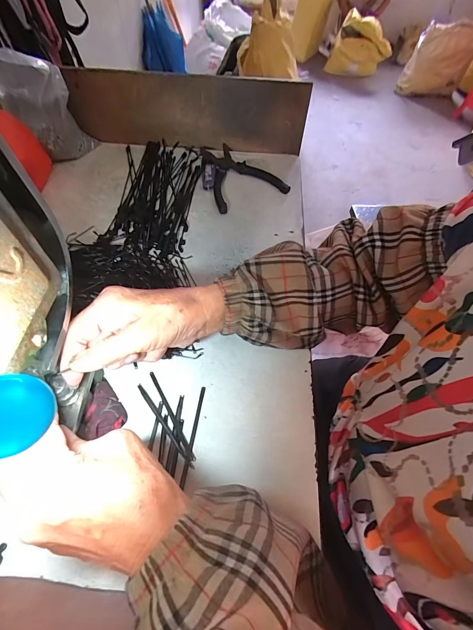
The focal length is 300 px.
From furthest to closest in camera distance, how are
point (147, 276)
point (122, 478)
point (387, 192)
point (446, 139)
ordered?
point (446, 139), point (387, 192), point (147, 276), point (122, 478)

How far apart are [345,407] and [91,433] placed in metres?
0.297

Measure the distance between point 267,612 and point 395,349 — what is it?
0.259 metres

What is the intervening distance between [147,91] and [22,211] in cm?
42.5

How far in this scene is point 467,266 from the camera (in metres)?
0.225

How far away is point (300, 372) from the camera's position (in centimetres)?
32.5

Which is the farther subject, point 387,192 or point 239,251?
point 387,192

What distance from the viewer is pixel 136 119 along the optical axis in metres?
0.541

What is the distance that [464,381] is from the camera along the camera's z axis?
0.215 metres

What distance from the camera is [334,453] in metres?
0.369

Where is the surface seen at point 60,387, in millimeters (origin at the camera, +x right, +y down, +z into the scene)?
(-148, 61, 253)

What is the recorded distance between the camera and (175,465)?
270 mm

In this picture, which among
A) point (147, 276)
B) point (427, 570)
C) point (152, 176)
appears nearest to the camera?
point (427, 570)

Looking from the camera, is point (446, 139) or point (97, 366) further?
point (446, 139)

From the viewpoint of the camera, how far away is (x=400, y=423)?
280mm

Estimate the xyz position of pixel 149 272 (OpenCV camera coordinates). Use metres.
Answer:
(-0.113, -0.055, 0.391)

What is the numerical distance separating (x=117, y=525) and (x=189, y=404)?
0.141 m

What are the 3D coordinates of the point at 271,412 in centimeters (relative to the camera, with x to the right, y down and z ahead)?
(3.5, 9.8, 30.1)

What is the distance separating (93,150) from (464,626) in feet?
2.458

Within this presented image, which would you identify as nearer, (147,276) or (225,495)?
(225,495)

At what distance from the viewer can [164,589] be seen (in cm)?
14.9

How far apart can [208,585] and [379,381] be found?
0.799 ft

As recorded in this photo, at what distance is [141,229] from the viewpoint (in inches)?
17.15
